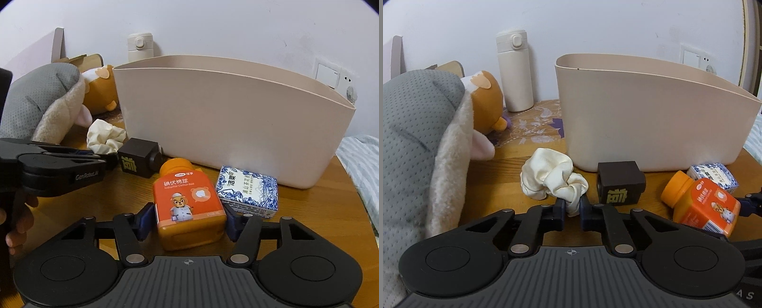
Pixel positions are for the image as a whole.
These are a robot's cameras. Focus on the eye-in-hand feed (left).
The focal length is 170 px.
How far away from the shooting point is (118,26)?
0.363 m

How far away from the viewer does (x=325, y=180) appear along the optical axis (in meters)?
0.203

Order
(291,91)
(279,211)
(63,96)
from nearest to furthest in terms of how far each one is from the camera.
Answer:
(291,91) < (279,211) < (63,96)

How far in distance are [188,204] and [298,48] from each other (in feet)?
1.525

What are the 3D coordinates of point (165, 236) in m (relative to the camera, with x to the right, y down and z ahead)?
(-0.014, 0.045, 0.105)

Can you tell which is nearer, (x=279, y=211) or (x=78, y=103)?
(x=279, y=211)

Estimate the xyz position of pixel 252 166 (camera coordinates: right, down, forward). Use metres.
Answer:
(0.070, 0.000, 0.183)

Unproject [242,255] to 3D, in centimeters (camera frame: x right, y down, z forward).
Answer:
(2.1, 3.4, 5.9)

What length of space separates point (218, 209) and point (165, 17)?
47.6 centimetres

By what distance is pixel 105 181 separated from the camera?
0.663 ft

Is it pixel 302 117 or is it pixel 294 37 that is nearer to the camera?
pixel 302 117

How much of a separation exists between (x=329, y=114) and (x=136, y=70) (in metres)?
0.191

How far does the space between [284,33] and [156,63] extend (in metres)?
0.323

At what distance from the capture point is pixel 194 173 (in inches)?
5.58

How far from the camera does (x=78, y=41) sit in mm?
399

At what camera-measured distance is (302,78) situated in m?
0.245

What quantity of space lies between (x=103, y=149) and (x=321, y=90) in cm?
33.8

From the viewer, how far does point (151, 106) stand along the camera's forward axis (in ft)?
0.596

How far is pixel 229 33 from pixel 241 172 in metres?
0.367

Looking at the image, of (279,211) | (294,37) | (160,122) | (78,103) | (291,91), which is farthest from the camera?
(294,37)

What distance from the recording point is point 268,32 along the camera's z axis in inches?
12.09

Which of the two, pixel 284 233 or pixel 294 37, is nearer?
pixel 284 233

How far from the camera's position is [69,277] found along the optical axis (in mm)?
40
